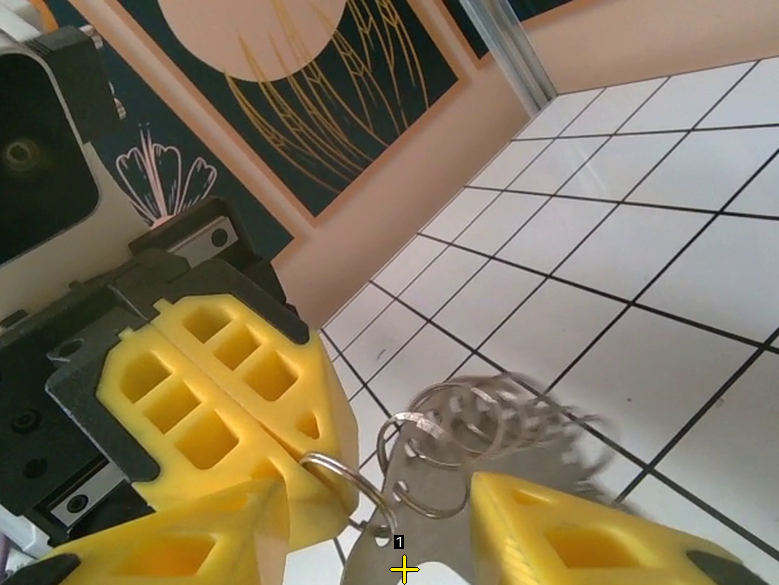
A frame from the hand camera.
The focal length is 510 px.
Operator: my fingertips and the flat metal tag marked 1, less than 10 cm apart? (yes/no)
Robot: No.
